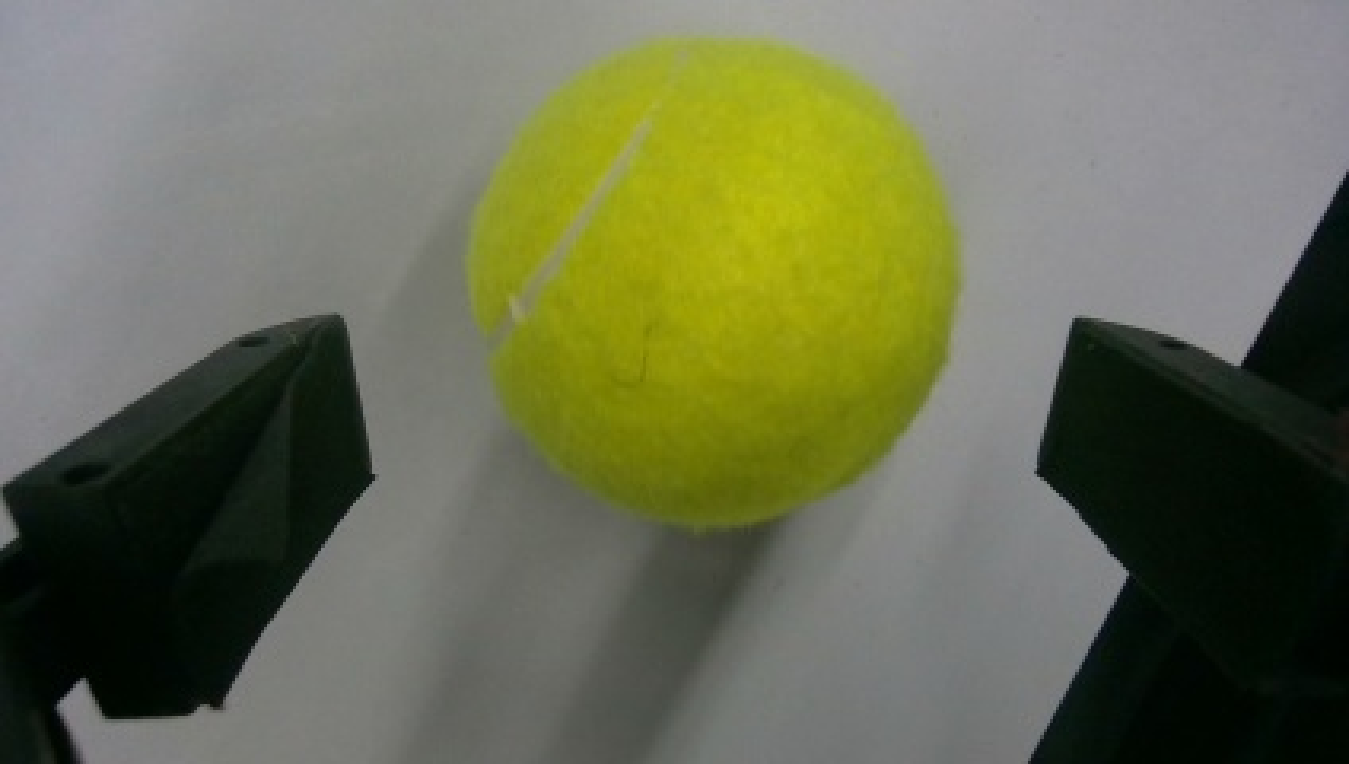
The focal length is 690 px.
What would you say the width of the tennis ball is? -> 0.062 metres
